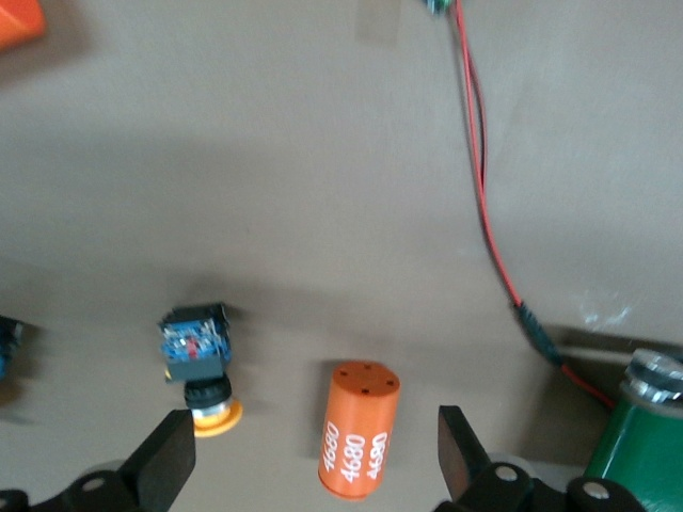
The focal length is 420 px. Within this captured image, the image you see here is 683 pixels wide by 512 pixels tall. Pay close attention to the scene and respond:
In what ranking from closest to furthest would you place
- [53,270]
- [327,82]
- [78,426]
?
[327,82]
[53,270]
[78,426]

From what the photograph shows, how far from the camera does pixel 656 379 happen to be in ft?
0.76

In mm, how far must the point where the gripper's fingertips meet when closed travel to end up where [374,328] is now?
123

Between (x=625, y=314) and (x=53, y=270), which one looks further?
(x=625, y=314)

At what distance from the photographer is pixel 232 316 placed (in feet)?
0.90

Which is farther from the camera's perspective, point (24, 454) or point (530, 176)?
point (24, 454)

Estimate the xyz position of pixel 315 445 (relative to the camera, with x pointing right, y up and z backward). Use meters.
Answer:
(-0.022, -0.138, -0.308)

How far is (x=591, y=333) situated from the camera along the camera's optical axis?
11.59 inches

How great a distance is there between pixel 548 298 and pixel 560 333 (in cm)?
3.0

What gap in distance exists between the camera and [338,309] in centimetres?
27.6

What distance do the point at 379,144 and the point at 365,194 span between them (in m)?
0.03

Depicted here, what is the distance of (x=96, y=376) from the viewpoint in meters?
0.28

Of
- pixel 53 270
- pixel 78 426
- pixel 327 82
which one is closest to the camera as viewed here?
pixel 327 82

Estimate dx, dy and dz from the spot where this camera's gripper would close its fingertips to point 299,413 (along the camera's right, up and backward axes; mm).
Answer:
(-23, -48, -134)

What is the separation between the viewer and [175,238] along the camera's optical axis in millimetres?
254

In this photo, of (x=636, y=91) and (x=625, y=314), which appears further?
(x=625, y=314)

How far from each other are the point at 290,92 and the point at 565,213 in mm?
188

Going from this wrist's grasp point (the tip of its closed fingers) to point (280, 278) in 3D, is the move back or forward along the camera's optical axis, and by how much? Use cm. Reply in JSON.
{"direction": "forward", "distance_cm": 10.3}

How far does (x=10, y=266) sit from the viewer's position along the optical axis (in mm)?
252

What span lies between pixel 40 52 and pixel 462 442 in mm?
275

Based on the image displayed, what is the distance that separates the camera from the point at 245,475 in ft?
1.02

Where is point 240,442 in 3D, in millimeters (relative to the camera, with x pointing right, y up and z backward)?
(-77, -133, -302)

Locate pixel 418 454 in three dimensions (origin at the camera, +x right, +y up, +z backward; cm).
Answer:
(5.7, -15.0, -31.7)

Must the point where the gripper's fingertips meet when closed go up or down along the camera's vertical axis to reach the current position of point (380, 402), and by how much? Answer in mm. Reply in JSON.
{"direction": "down", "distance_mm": 25}

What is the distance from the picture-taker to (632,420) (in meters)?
0.24

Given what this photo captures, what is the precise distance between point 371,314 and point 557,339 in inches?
5.37

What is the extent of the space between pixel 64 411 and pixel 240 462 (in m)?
0.13
